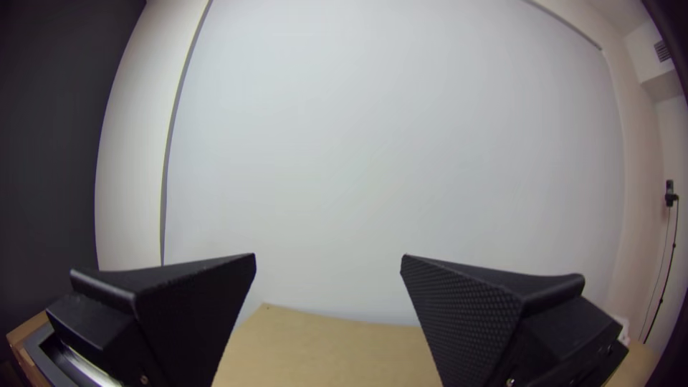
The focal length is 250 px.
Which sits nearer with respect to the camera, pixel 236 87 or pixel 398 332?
pixel 398 332

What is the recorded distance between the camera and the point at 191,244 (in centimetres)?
68.8

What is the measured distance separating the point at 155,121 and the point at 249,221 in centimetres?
56.4

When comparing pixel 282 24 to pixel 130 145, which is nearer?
pixel 282 24

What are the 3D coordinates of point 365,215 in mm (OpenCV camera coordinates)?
(92, 49, 620)

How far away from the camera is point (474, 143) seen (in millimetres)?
585

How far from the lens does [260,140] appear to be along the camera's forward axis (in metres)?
0.660

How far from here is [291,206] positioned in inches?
25.37

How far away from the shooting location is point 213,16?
28.11 inches

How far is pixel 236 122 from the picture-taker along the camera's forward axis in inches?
26.50

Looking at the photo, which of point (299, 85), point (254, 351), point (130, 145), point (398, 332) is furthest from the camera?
point (130, 145)

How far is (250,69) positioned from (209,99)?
0.542ft

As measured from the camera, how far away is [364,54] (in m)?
0.627

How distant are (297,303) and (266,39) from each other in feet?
2.687

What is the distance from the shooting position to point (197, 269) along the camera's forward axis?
2.50 inches

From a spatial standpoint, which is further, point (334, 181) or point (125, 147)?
point (125, 147)

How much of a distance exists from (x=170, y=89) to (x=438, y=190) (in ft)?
3.176

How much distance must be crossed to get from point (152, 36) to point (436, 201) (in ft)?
4.586

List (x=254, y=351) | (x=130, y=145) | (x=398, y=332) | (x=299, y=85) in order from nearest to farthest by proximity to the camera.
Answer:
(x=254, y=351)
(x=398, y=332)
(x=299, y=85)
(x=130, y=145)

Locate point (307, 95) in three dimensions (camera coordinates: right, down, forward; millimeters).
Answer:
(-59, -278, 646)

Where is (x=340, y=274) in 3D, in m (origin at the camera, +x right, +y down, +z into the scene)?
(0.032, 0.206, 0.626)

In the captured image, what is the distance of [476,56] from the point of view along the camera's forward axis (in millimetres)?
578

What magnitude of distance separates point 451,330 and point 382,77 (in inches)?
26.63
